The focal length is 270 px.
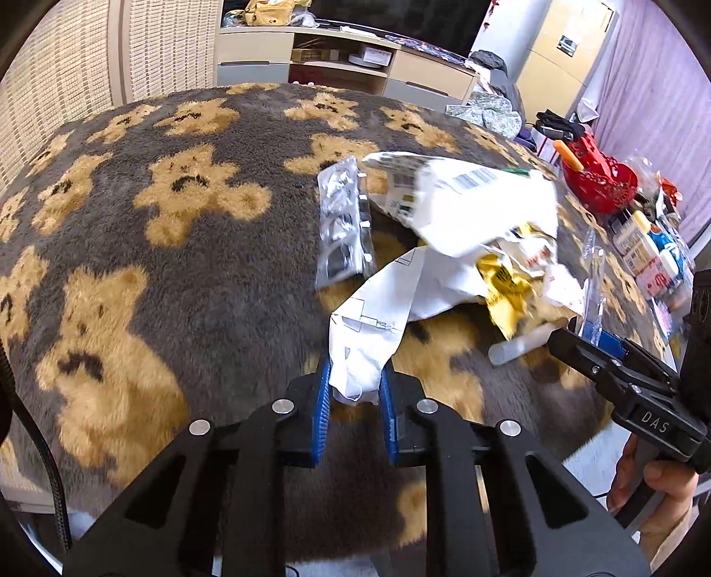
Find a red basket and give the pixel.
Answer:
(598, 182)

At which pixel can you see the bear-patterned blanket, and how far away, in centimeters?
(147, 284), 12.8 centimeters

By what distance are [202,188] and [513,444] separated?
237mm

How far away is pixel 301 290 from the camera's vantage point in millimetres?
152

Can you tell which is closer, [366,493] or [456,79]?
[366,493]

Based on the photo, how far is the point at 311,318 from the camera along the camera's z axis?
0.472ft

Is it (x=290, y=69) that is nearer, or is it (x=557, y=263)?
(x=557, y=263)

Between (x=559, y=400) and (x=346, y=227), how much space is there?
7.73 inches

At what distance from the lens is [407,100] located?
4.057ft

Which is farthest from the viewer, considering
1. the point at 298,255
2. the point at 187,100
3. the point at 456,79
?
the point at 456,79

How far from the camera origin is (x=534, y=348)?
16.7cm

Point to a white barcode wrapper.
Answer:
(467, 200)

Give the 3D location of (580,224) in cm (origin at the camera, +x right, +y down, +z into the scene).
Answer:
(36.9, -10.1, 33.0)

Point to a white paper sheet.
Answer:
(391, 306)

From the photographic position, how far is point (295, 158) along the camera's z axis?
0.739 ft

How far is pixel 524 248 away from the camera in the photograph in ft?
0.437

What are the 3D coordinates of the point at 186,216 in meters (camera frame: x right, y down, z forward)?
(-0.120, -0.049, 0.161)

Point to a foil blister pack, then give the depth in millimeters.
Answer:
[342, 227], 165 millimeters

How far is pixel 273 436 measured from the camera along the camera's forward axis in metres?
0.063

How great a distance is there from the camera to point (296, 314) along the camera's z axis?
5.63 inches

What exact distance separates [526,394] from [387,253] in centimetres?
13.7

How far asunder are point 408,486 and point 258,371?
9.3 cm
